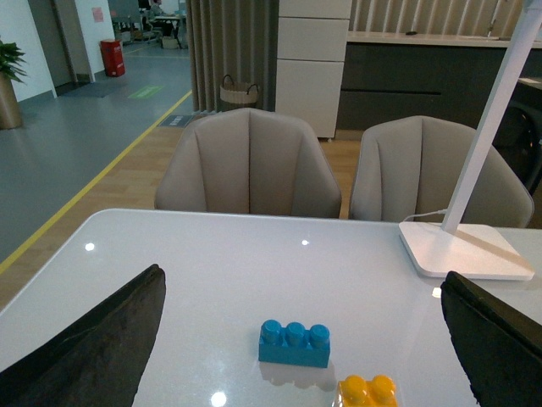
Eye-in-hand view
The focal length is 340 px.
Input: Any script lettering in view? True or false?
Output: False
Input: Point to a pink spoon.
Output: I can't answer that: there isn't a pink spoon in the photo.
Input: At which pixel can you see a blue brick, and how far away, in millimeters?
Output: (294, 343), 441 millimeters
